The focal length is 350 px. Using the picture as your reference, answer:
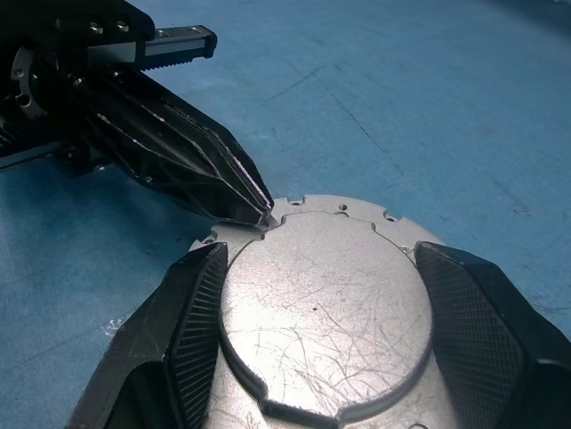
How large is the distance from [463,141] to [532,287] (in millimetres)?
95

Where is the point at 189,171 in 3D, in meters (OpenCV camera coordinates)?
(-0.028, -0.013, 0.107)

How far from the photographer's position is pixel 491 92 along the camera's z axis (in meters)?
0.24

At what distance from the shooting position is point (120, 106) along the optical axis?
0.373 feet

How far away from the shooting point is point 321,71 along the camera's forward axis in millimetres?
237

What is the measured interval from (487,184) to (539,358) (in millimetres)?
139

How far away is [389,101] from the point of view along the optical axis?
0.22 metres

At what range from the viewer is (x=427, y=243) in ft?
0.33

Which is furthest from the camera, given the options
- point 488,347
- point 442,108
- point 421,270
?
point 442,108

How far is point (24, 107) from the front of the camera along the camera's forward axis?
0.11 meters

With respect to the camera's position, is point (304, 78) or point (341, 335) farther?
point (304, 78)

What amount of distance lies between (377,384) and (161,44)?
0.14 metres

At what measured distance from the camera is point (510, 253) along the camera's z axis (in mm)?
147

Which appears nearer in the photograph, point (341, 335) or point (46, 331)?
point (341, 335)

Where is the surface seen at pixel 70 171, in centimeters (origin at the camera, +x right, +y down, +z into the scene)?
(-9.1, -1.9, 15.0)

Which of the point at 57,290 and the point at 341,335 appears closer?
the point at 341,335

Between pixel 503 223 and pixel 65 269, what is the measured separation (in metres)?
0.18

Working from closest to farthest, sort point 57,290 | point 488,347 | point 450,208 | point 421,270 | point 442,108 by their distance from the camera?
1. point 488,347
2. point 421,270
3. point 57,290
4. point 450,208
5. point 442,108

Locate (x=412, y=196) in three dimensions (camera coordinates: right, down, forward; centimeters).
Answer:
(6.2, -0.9, 16.7)

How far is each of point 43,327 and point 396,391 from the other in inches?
4.25

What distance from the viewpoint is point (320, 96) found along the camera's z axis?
217mm

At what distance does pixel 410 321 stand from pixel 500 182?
128mm

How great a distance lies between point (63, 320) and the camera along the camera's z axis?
0.11m
